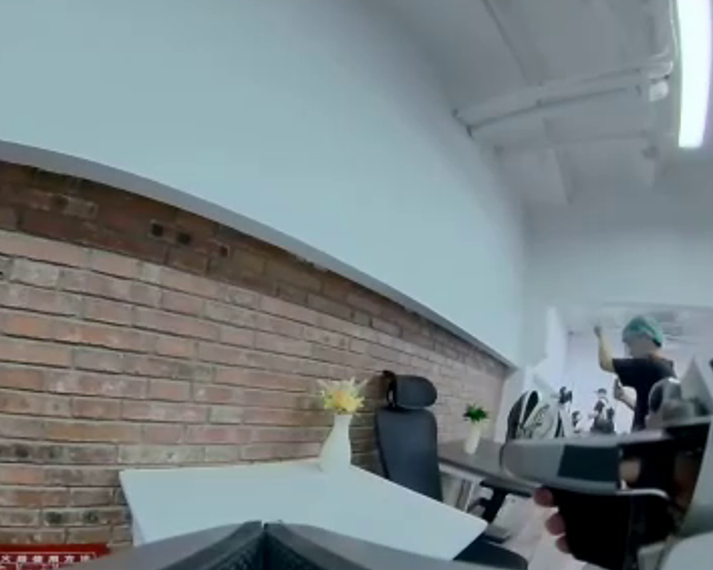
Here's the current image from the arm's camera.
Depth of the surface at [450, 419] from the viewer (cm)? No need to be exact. Roughly 196 cm
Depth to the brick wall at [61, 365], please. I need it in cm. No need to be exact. Roughly 45 cm
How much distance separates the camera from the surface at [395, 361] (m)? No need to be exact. Roughly 1.46 m
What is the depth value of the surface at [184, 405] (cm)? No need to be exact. Roughly 66 cm
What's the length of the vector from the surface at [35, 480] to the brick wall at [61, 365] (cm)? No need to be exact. Roughly 29 cm
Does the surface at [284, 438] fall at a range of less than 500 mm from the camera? No
